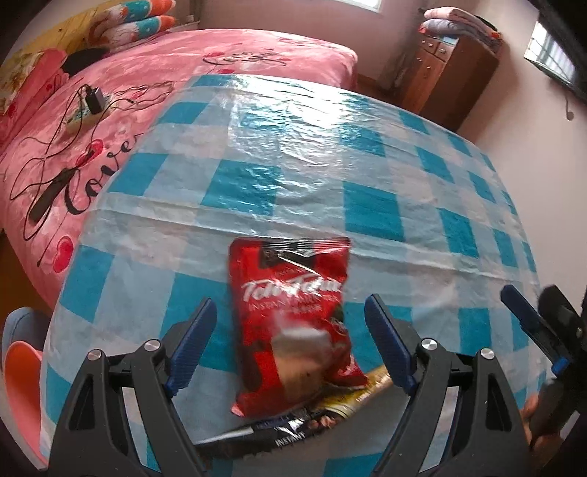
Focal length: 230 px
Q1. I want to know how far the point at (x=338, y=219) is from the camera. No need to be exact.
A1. 18 centimetres

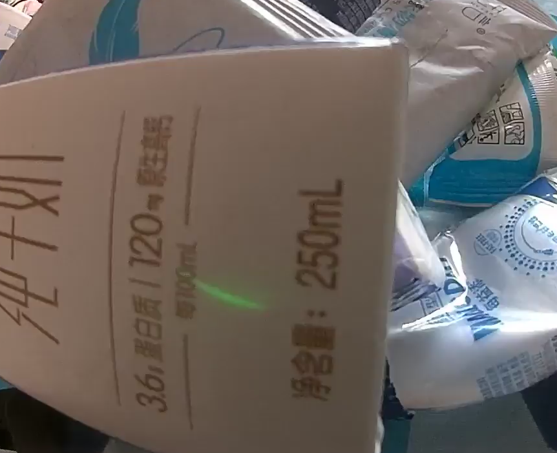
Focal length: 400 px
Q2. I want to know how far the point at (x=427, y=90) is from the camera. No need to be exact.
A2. 11 centimetres

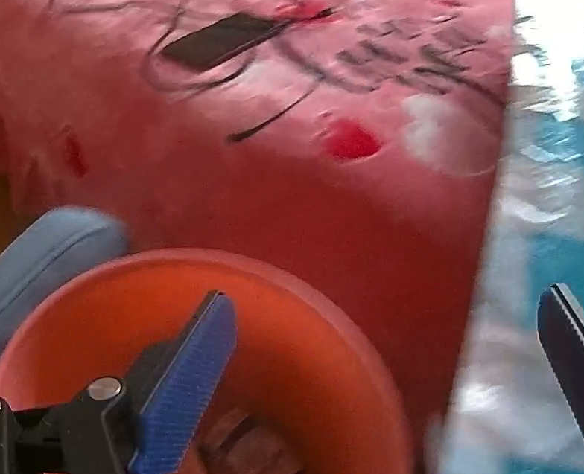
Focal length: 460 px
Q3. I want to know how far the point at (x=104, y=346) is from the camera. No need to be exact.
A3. 26 centimetres

